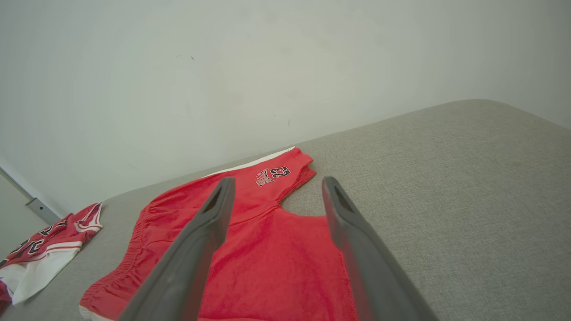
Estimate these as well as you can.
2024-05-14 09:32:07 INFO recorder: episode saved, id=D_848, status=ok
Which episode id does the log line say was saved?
D_848
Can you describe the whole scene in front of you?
A grey fabric-covered surface stretches across the view, with a plain pale wall behind it. A red garment is spread out in the middle, and a crumpled red-and-white one with dark markings lies at the far left. Two dark gripper fingers reach in from the bottom of the view.
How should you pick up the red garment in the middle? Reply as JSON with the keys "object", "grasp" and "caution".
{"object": "red garment in the middle", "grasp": "pinch a fold or loose edge of the fabric between the two fingers and lift slowly", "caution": "avoid pressing hard into the surface below or snagging the cloth"}
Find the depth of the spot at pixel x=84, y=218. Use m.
0.497 m
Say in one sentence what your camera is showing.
A red garment with a white edge and dark lettering lies on a grey fabric surface beyond two dark gripper fingers, with another red-and-white garment at the left.
